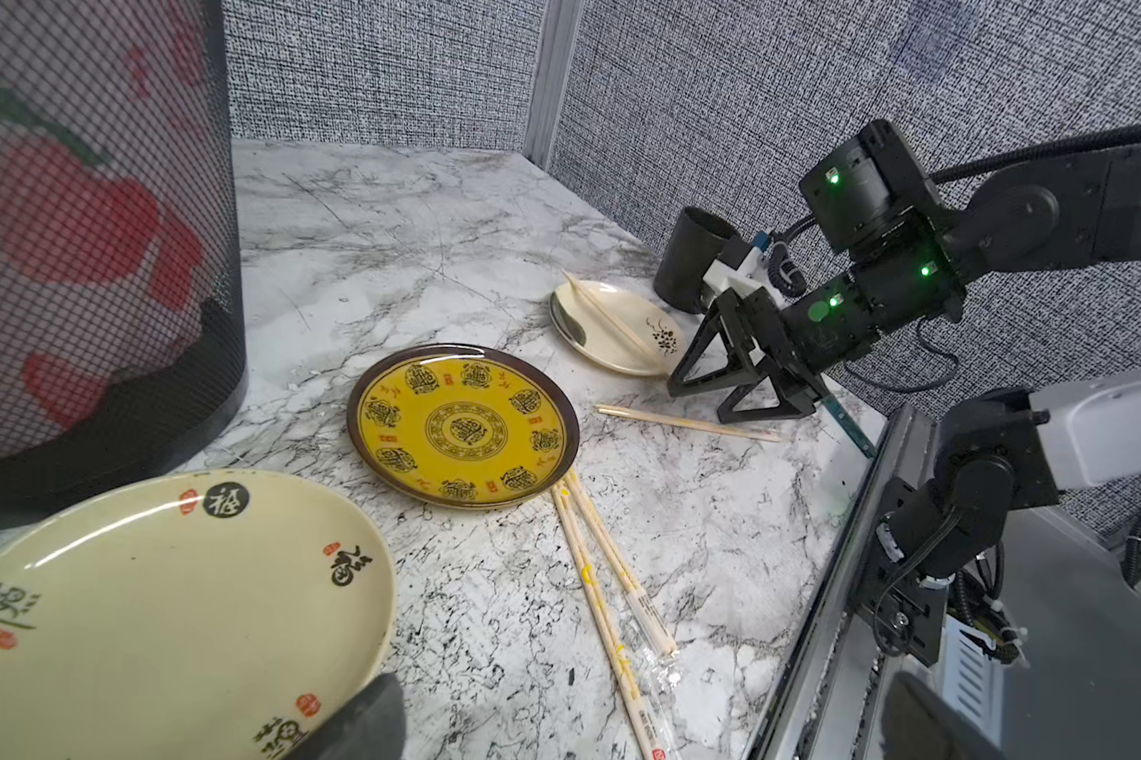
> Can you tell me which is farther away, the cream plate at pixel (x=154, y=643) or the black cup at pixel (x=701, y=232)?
the black cup
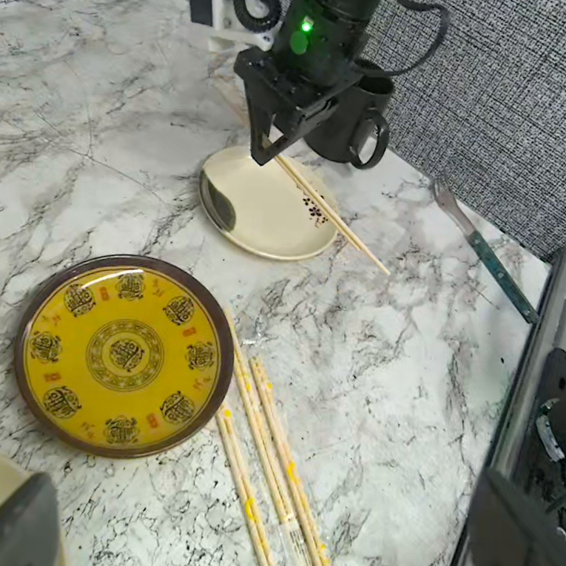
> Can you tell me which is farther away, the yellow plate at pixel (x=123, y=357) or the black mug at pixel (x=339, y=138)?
the black mug
